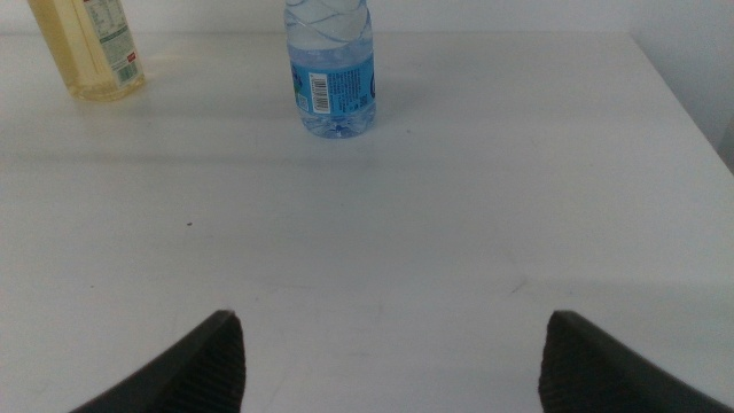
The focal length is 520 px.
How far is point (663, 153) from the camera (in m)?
0.38
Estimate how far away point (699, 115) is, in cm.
61.7
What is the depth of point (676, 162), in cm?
37.1
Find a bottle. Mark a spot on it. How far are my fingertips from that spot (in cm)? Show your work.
Where the fingertips would meet: at (396, 343), depth: about 11.9 cm
Bottle: at (327, 23), depth: about 36.7 cm
Forward = object depth - fingertip depth = 36.7 - 11.9 = 24.8 cm
Right of the fingertips: about -3.5 cm
Down from the fingertips: about -16.0 cm
Distance = sqrt(forward^2 + right^2 + down^2) = sqrt(24.8^2 + (-3.5)^2 + (-16.0)^2) = 29.7 cm
